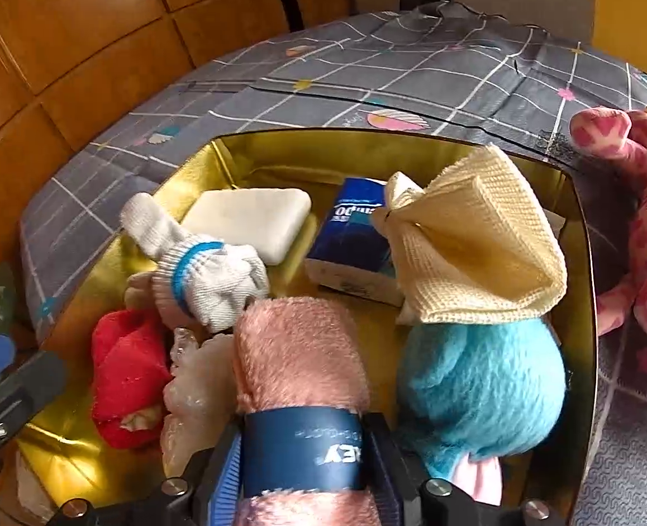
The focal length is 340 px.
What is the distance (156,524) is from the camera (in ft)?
0.167

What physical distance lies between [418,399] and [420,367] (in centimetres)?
1.1

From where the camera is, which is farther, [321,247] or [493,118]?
[493,118]

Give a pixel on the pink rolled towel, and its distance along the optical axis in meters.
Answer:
(296, 364), 0.106 meters

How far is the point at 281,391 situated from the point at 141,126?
1.897 ft

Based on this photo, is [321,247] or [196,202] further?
[196,202]

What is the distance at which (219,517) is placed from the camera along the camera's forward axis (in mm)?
63

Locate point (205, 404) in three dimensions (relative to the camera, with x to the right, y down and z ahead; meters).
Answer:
(-0.049, 0.058, 0.128)

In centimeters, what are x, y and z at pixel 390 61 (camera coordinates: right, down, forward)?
(10.3, -31.4, 45.7)

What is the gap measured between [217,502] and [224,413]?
63 mm

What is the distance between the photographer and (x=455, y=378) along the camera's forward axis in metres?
0.092

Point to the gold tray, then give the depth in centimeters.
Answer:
[584, 252], 13.2 centimeters

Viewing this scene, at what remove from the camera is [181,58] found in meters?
0.740

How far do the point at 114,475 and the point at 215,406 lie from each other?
108 millimetres

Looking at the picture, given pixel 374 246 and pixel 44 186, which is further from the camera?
pixel 44 186

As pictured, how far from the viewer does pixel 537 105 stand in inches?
12.79

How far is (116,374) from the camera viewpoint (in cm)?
14.9

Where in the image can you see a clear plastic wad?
[201, 381]

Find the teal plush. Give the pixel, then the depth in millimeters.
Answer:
(486, 381), 88 millimeters

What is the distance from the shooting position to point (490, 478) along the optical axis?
0.092 meters

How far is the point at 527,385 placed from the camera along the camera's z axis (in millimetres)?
88
